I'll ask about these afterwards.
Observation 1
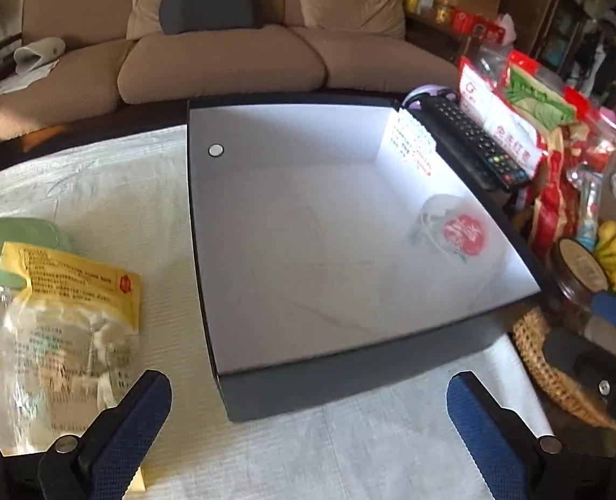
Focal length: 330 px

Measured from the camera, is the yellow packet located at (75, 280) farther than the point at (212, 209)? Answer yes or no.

No

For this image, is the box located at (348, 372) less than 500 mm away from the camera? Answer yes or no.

Yes

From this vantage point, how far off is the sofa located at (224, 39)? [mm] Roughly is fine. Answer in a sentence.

From where the picture was taken, the sofa located at (224, 39) is about 925 mm away.

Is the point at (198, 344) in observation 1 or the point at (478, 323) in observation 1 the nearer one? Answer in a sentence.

In the depth comparison of the point at (198, 344) in observation 1 and the point at (478, 323) in observation 1, the closer one is the point at (478, 323) in observation 1.

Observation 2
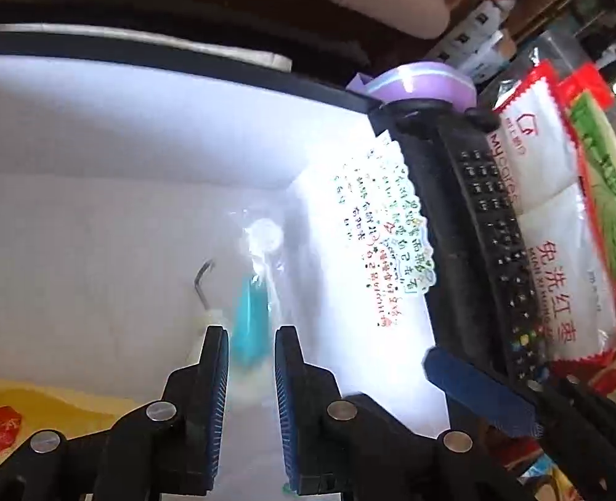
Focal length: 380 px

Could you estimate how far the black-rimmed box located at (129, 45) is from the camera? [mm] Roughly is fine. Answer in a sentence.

Seen from the camera, the black-rimmed box located at (129, 45) lies at a depth of 132 mm.

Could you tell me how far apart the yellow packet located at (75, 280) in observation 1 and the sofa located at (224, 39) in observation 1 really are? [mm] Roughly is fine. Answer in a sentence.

Measured in 3D, the distance from the yellow packet located at (75, 280) in observation 1 to the sofa located at (224, 39) in observation 1 is 1016 mm.

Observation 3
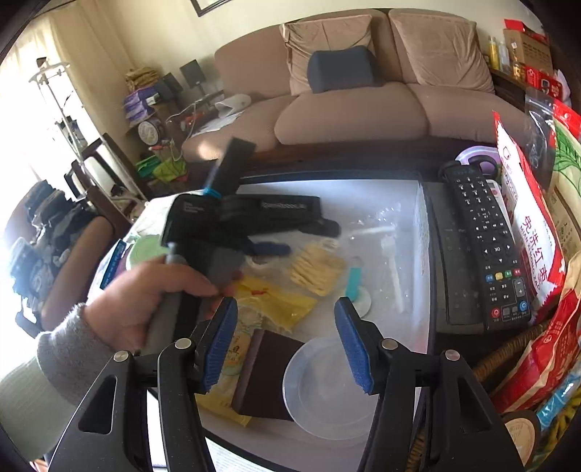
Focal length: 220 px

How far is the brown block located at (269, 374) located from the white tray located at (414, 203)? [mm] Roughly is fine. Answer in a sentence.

From the brown block located at (269, 374) to the white tray located at (414, 203) it is 285 mm.

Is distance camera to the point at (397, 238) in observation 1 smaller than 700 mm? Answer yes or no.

Yes

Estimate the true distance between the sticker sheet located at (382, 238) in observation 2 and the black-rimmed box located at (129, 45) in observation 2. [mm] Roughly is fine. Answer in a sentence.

The sticker sheet located at (382, 238) in observation 2 and the black-rimmed box located at (129, 45) in observation 2 sit about 163 mm from each other.

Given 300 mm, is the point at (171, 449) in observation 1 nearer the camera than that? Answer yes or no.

Yes

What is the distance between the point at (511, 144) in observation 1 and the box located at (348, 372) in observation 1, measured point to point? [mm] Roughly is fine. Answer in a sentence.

Measured point to point, the point at (511, 144) in observation 1 and the box located at (348, 372) in observation 1 are 369 mm apart.

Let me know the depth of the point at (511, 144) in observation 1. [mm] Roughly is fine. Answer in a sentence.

The camera depth at the point at (511, 144) in observation 1 is 367 mm.

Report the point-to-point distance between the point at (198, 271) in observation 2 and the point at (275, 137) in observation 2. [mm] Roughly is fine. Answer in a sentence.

In the real scene, the point at (198, 271) in observation 2 and the point at (275, 137) in observation 2 are separated by 96 mm, point to point.

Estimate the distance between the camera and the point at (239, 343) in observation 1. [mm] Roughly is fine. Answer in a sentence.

As far as I can tell, the point at (239, 343) in observation 1 is 287 mm from the camera.

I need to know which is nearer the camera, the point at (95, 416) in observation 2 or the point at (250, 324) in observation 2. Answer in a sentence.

Between the point at (95, 416) in observation 2 and the point at (250, 324) in observation 2, the one more in the foreground is the point at (95, 416) in observation 2.

